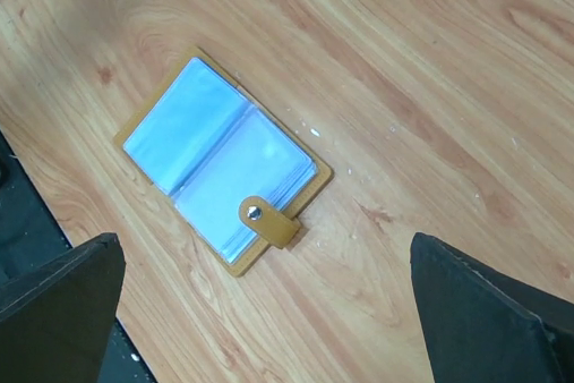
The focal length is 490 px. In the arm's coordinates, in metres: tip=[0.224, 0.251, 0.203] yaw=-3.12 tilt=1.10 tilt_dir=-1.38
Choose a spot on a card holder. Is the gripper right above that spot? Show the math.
Card holder: at (232, 167)
Going straight down, the gripper lands at: (353, 265)
Error right in the image ≈ -0.081 m
Error up in the image ≈ 0.072 m
Image right, in the arm's axes = (cos(yaw), sin(yaw)) = (cos(-3.12), sin(-3.12)) = (-1.000, -0.022)
Image up, in the arm's axes = (-sin(yaw), cos(yaw)) = (0.022, -1.000)
Move = error right × image right + error up × image up = -0.081 × (-1.000, -0.022) + 0.072 × (0.022, -1.000) = (0.083, -0.070) m
New position = tip + move = (0.224, 0.251) + (0.083, -0.070) = (0.307, 0.181) m
Distance to move = √(0.083² + (-0.070)²) = 0.109 m
Lined up (within 0.02 m)? 0.109 ≥ 0.02, so no
